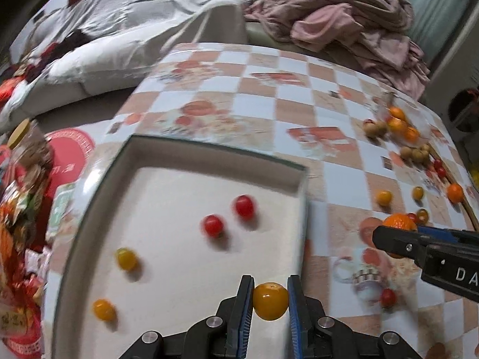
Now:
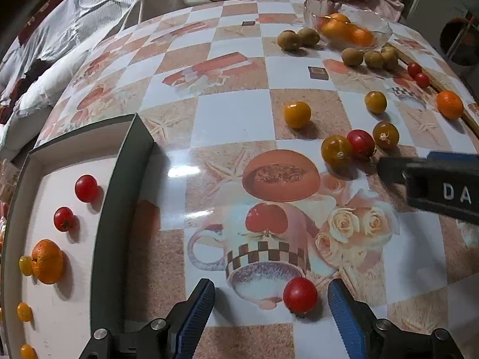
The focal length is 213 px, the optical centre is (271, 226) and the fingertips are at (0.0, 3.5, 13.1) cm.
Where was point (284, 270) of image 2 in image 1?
[378, 285]
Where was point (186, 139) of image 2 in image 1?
[322, 194]
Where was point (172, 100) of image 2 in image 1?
[302, 155]
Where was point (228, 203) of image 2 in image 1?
[352, 245]
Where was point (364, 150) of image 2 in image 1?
[414, 227]
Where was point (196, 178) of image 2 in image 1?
[333, 225]
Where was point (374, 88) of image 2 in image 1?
[416, 180]
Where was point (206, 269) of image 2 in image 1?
[342, 282]
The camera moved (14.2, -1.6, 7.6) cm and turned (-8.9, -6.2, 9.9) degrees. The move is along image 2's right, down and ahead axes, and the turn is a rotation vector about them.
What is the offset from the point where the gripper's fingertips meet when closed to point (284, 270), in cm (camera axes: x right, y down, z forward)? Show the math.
Same point in image 1: (378, 285)
Lens distortion: too large to triangulate
Depth ~ 12.8 cm
Right of the camera = (x - centre x) * depth / focal length = (284 - 271) * 12.8 / 213 = 0.8 cm
Down from the camera = (y - centre y) * depth / focal length = (270 - 226) * 12.8 / 213 = 2.6 cm
From the fingertips = (right, down, depth) - fingertips = (0.8, 2.6, 12.8) - (0.0, 3.5, 13.1) = (0.8, -0.9, -0.3) cm
Would the fingertips close on that exact spot? yes
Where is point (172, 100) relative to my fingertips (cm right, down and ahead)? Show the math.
Same point in image 1: (302, 155)
Lens distortion: too large to triangulate
Depth ~ 16.2 cm
Right of the camera ~ -9.5 cm
Down from the camera ~ -12.1 cm
From the fingertips = (right, down, depth) - fingertips = (-9.5, -12.1, 16.2) - (0.0, 3.5, 13.1) = (-9.5, -15.6, 3.1) cm
Would the fingertips close on that exact spot? no
